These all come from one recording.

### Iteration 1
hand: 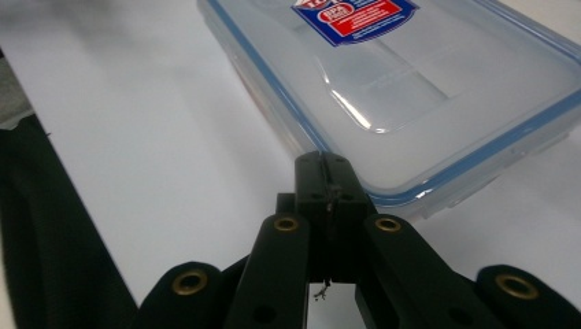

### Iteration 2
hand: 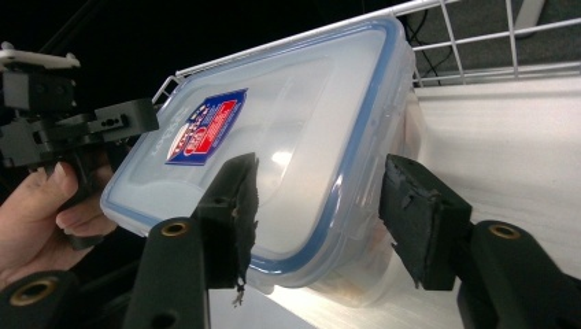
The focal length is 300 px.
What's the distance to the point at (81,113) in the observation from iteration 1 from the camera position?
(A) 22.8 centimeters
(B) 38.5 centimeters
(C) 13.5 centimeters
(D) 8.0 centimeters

(A)

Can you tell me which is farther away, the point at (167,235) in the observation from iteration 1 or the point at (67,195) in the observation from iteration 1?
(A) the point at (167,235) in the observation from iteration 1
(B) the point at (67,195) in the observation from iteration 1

(B)

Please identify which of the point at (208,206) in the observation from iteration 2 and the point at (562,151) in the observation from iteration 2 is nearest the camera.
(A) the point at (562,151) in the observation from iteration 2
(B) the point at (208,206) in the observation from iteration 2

(B)

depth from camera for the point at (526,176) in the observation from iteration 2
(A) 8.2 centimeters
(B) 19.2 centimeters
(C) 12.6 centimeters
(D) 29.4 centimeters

(D)

